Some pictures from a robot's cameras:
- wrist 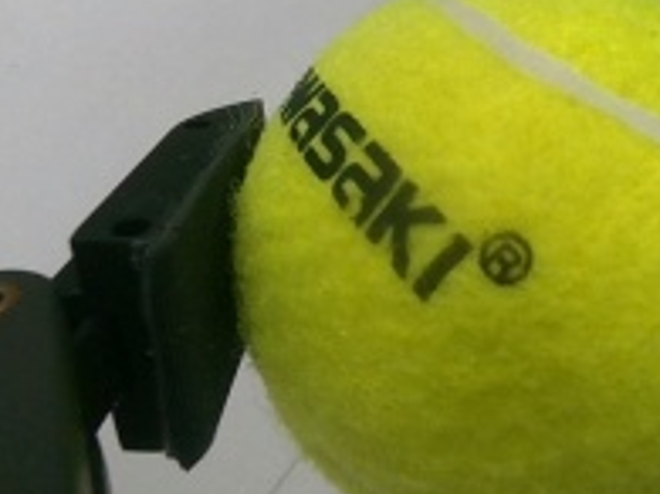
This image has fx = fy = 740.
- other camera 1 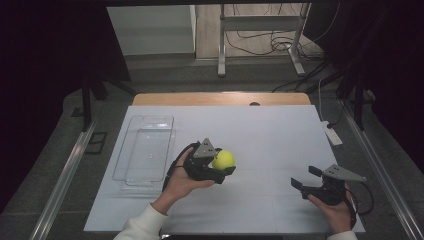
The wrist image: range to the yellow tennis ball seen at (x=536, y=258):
5 cm
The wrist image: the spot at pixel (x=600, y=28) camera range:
6 cm
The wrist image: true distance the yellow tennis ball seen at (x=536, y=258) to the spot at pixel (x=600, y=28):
2 cm
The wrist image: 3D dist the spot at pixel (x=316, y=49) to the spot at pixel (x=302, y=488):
18 cm
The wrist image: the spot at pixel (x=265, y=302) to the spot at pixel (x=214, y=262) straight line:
2 cm
